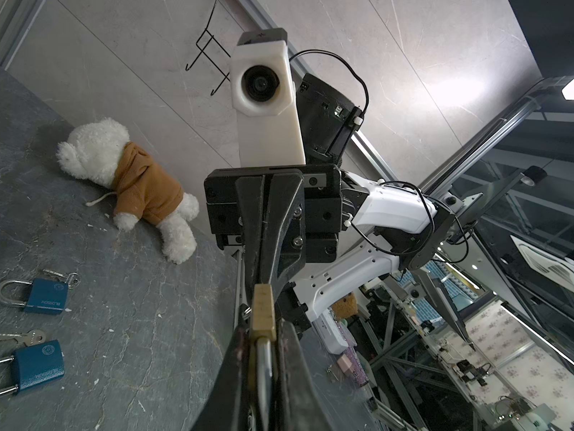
What depth does the camera see the brass lock at (262, 310) at in mm? Just the number. Answer: 87
I'd like the distance from the camera to the spot at pixel (396, 55). Answer in mm. Just the number. Answer: 627
The spot at pixel (250, 84) is how far from the camera in mm? Just the number. Answer: 134
